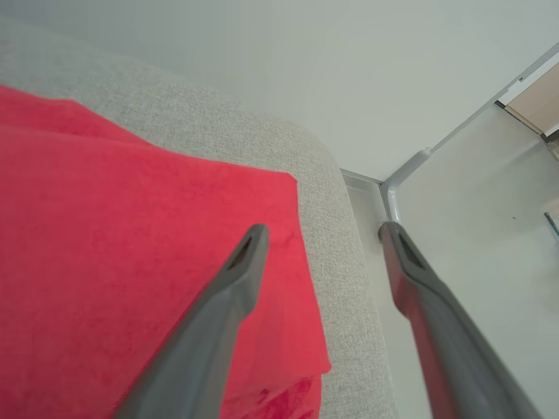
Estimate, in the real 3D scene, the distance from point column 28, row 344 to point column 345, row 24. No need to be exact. About 0.58 metres
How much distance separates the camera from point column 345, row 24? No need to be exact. About 0.50 metres
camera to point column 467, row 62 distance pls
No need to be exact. About 0.56 metres
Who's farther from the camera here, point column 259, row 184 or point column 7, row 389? Point column 259, row 184
